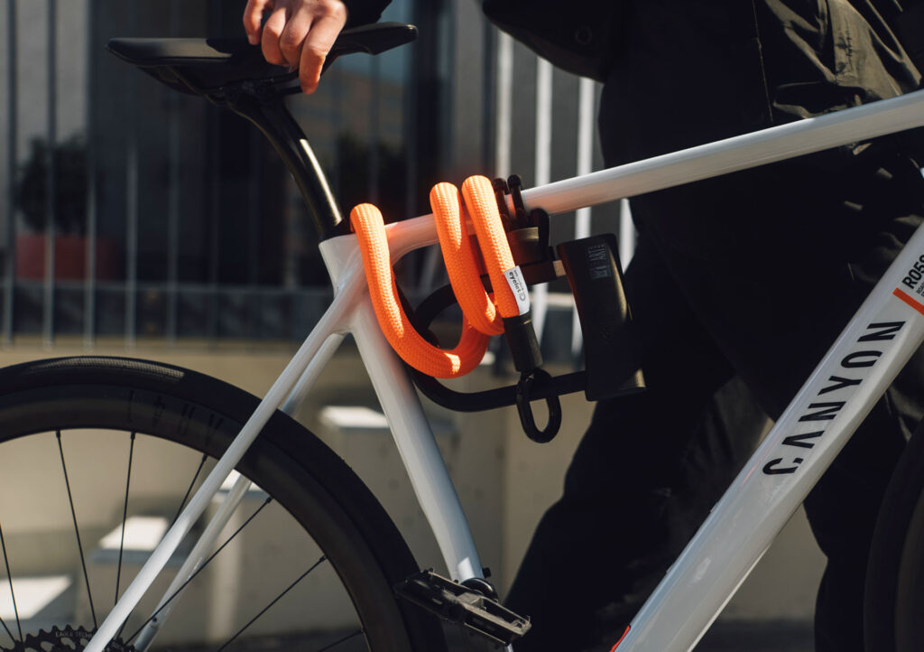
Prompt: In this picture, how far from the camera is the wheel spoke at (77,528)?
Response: 106.2 cm

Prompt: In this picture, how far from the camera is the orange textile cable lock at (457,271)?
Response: 87.1 cm

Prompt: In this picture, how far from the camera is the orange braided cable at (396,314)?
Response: 89.4 cm

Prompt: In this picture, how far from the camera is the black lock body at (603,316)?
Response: 90.5 cm

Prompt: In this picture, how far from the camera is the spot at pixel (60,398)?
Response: 93.1 cm

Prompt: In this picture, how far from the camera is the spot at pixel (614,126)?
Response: 99.2 cm

